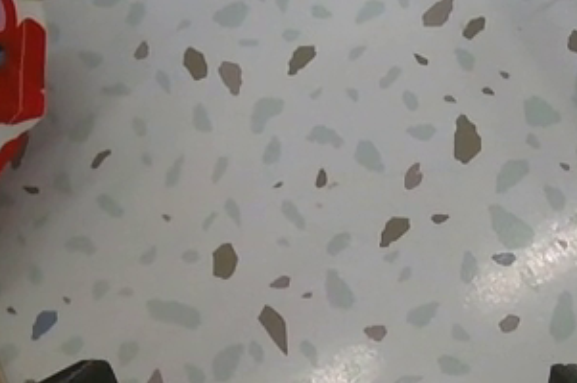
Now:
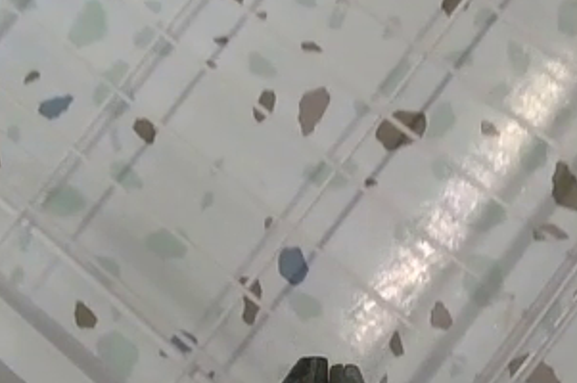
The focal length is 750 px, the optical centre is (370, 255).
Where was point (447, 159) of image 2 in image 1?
out of view
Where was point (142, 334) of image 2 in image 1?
out of view
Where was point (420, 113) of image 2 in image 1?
out of view
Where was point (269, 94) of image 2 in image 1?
out of view
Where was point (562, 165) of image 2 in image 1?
out of view
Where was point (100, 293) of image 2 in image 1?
out of view
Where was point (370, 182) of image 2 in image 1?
out of view
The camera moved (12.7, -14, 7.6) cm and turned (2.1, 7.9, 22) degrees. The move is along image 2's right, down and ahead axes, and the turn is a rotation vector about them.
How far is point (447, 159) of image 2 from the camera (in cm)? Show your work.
Match in image 1: out of view, so can't triangulate
Estimated depth ≈ 30.4 cm
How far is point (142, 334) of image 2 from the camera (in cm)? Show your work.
Match in image 1: out of view, so can't triangulate
Estimated depth ≈ 30.8 cm
